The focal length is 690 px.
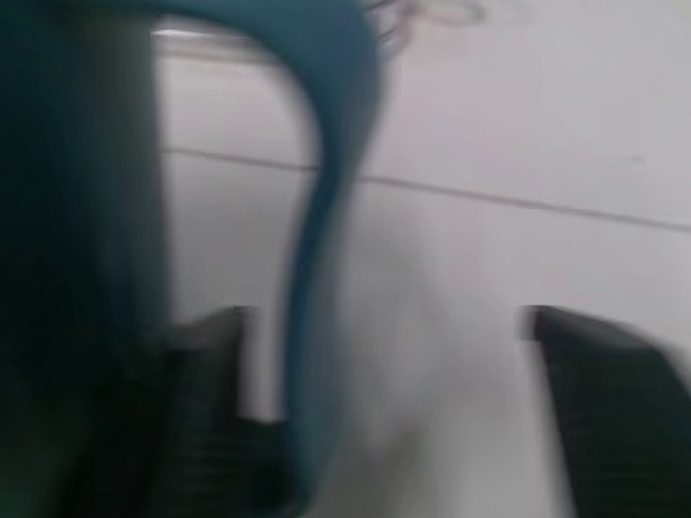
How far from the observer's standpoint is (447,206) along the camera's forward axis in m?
0.20

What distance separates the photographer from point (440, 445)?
0.14m

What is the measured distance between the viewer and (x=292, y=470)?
93 mm

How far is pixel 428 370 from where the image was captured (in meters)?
0.15

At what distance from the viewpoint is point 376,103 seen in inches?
3.15

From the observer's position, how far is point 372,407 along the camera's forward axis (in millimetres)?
140

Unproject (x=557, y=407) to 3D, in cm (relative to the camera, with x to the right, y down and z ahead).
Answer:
(2.7, 1.9, 9.0)

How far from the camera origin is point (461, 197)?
0.20 m

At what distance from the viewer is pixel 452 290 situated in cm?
17.1

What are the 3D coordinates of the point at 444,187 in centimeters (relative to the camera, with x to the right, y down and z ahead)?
(2.9, -2.1, 20.5)

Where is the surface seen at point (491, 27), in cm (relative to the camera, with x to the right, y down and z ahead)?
(6.3, -10.0, 30.6)

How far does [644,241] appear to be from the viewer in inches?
7.76
